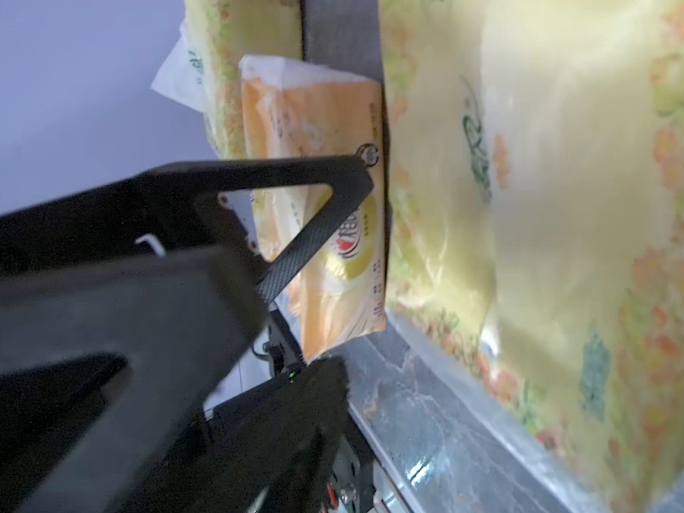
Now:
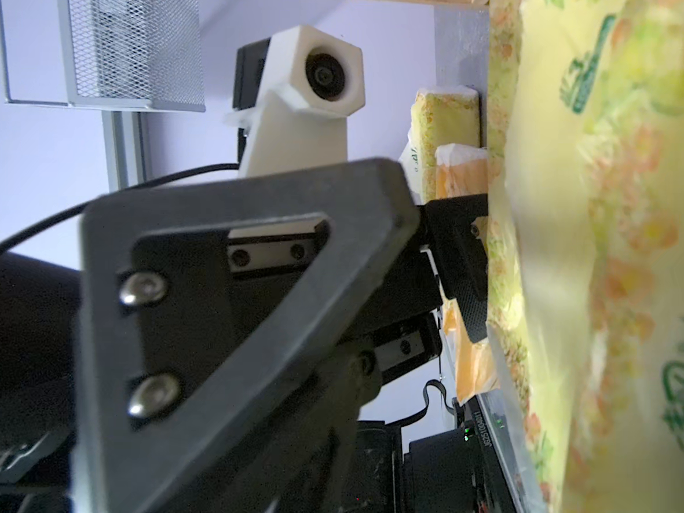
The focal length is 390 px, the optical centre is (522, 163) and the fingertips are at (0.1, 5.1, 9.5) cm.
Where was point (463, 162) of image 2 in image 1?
[302, 85]
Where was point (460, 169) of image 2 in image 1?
[299, 95]
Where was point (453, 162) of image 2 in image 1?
[287, 84]
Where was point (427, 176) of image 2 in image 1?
[224, 93]
